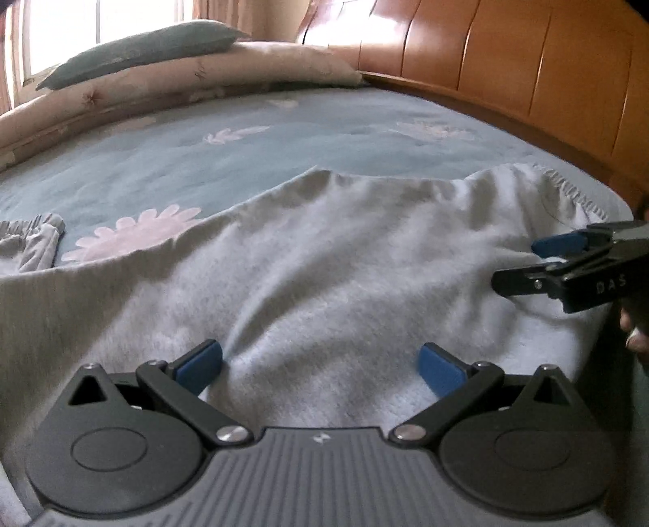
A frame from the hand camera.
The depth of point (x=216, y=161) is 35.2 centimetres.
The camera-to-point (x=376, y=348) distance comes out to 15.0 centimetres.
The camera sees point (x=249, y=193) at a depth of 28.0 centimetres.
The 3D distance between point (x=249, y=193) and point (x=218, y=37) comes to 82.0 centimetres.
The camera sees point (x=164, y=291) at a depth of 17.2 centimetres.
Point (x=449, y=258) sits 20.2 centimetres from the camera.
